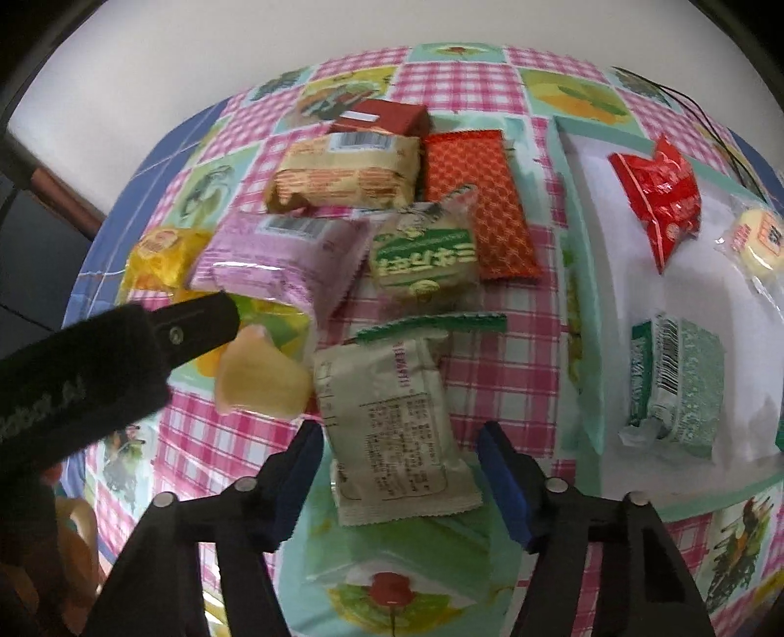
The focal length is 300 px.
(1) Which way, left or right, should the view swing so the shot moves off the beige packet at pixel (x=392, y=422) and onto the jelly cup?
Solution: Left.
(2) Suppose the image is cut down the middle and the two halves trade places. Would the part of the pale green tray at pixel (x=595, y=367) then sit in the right-hand half?
Solution: No.
(3) If this photo were flipped upside down, would the green-labelled snack appear above the jelly cup?
Solution: No.
(4) Between the pale green tray at pixel (x=595, y=367) and the image centre, which has the larger pixel x-coordinate, the centre or the object?
Solution: The object.
(5) If objects were handed over in order from the top of the image to the bottom, which of the jelly cup or the green-labelled snack would be handed over first?
Solution: The green-labelled snack.
(6) Suppose someone exchanges the positions of the orange-red packet at pixel (x=476, y=201) and the jelly cup; where would the orange-red packet at pixel (x=476, y=201) sit relative to the jelly cup in the photo, right or left?
Solution: Left.
